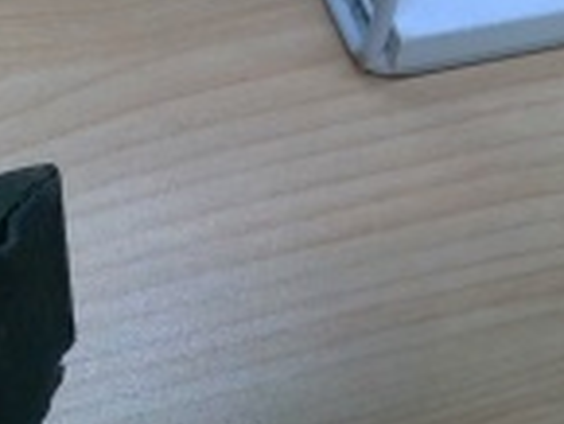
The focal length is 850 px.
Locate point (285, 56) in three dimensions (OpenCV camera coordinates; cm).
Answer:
(0.1, -3.5, 18.6)

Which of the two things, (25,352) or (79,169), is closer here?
(25,352)

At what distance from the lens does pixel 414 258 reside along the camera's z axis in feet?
0.531

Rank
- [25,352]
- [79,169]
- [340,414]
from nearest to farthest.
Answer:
1. [25,352]
2. [340,414]
3. [79,169]

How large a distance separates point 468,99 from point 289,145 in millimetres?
42

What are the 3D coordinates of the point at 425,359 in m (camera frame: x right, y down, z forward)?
(0.026, 0.026, 0.151)

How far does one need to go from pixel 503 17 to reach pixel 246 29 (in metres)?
0.057

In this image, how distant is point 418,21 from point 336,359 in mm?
73

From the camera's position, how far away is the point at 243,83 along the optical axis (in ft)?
0.596

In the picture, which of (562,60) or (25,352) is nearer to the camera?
(25,352)

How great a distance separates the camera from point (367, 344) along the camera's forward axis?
0.152 meters

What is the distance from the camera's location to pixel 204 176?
0.169 meters

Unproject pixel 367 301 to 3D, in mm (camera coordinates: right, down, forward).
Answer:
(16, 16, 157)

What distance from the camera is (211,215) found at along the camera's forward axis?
16.4 cm

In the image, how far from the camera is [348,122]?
7.01 inches

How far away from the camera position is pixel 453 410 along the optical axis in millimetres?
147

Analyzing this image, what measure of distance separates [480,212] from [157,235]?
0.064 metres

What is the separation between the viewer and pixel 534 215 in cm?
16.8

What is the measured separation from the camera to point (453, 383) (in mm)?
150

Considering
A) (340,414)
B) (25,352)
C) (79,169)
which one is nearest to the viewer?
(25,352)

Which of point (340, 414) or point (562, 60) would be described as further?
point (562, 60)

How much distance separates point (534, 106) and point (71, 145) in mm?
99
